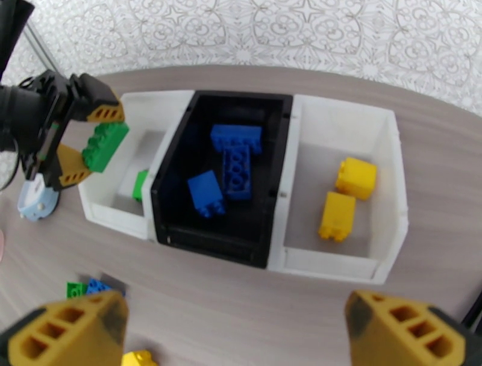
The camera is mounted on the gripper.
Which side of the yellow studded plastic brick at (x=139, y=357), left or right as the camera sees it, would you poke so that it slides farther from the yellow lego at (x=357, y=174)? right
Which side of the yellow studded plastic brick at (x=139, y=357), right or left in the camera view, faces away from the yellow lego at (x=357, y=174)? left
